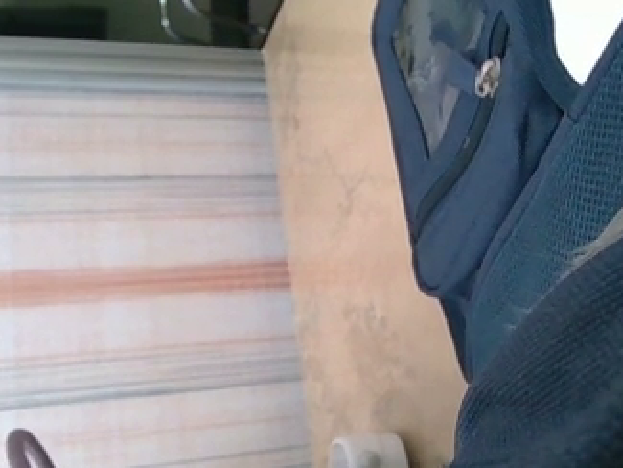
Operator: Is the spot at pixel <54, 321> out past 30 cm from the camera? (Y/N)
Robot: Y.
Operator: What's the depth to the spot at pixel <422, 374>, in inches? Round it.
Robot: About 20 in.
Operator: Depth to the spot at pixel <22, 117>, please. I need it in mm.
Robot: About 820 mm.
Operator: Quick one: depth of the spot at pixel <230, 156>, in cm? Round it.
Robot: About 88 cm.
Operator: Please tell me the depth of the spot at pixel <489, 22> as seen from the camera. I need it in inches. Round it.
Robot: About 10 in.
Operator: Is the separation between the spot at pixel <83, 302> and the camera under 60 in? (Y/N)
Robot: Y.
